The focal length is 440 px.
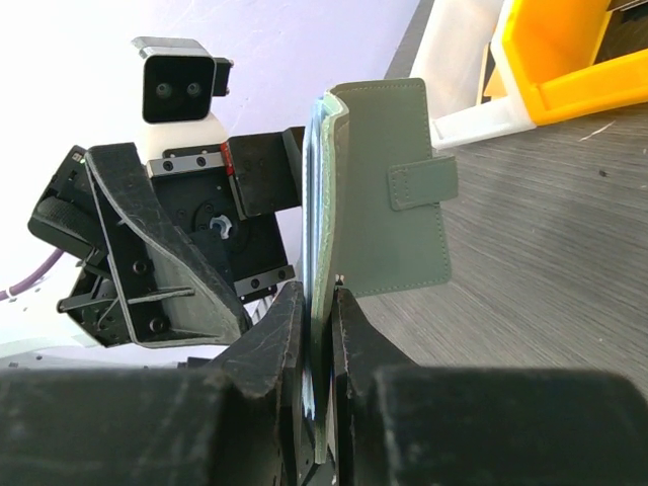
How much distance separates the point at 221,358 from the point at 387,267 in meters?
0.090

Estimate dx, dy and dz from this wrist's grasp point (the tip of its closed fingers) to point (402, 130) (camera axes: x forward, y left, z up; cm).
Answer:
(1.3, -3.1, 5.9)

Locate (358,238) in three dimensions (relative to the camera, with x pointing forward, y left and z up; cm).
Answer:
(16.2, -1.3, 0.2)

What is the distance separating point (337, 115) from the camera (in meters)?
0.107

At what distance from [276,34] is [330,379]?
0.683 m

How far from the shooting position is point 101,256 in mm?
303

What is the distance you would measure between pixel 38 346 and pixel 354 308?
14.33 inches

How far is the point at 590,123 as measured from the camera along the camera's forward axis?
308 millimetres

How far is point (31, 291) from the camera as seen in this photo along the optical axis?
366mm

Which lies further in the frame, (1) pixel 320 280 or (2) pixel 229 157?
(2) pixel 229 157

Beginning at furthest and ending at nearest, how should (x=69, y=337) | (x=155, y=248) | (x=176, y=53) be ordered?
1. (x=69, y=337)
2. (x=176, y=53)
3. (x=155, y=248)

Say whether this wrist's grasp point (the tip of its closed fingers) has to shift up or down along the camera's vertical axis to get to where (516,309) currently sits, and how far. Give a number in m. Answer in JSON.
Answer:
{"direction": "down", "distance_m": 0.031}

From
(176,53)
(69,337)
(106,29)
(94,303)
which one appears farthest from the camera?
(106,29)

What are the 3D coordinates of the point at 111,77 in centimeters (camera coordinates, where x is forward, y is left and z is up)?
(64.6, 31.3, 24.4)

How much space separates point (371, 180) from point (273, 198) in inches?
4.65

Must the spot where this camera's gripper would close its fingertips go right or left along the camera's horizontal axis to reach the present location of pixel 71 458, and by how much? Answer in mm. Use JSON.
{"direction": "left", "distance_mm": 16}

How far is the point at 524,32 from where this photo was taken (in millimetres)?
298

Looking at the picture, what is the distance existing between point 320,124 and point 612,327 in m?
0.231

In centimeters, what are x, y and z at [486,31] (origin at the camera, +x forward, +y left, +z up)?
(42.9, -16.1, 20.9)

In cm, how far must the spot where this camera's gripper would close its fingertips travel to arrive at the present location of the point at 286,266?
13.0

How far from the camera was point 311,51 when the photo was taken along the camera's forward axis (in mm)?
708

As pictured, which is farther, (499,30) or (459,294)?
(459,294)

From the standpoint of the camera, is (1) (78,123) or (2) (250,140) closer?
(2) (250,140)

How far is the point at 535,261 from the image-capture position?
1.024ft

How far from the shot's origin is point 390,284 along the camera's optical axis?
16.5cm

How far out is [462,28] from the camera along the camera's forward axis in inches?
16.49

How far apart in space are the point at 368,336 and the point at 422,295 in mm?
331
